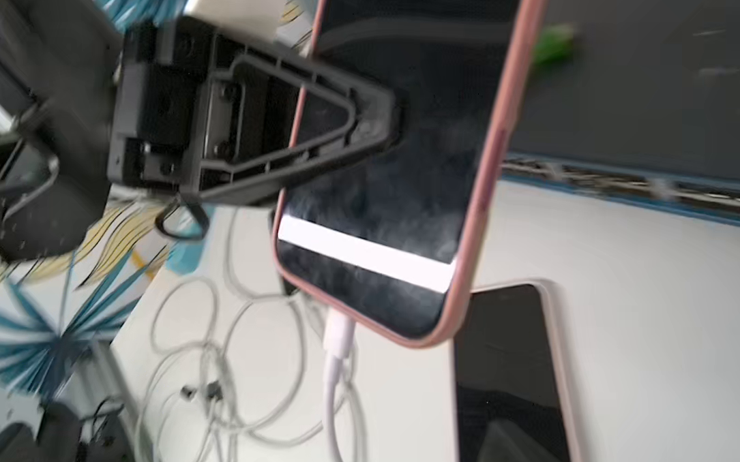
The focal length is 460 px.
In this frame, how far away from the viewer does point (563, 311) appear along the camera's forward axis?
380 mm

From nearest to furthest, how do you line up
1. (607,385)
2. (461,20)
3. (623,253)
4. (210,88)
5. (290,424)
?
(461,20) → (210,88) → (607,385) → (623,253) → (290,424)

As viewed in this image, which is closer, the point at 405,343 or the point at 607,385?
the point at 405,343

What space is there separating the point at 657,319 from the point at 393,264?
0.847 ft

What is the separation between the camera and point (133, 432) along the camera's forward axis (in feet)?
1.855

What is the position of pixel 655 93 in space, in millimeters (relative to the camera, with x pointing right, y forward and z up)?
(190, 371, 92)

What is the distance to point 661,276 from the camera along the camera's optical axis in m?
0.359

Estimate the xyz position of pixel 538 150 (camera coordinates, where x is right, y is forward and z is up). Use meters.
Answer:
(0.124, 0.398, 0.061)

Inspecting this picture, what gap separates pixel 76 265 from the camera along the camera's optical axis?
2.323ft

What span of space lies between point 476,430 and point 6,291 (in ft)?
2.341

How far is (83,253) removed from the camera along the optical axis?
712 millimetres

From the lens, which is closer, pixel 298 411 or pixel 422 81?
pixel 422 81

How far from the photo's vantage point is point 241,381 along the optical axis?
1.669 feet

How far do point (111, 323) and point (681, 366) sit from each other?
0.795m

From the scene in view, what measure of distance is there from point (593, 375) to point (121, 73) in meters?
0.334

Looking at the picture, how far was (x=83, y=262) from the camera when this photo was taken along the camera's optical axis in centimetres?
71.6

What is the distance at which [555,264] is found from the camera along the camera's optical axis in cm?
39.7
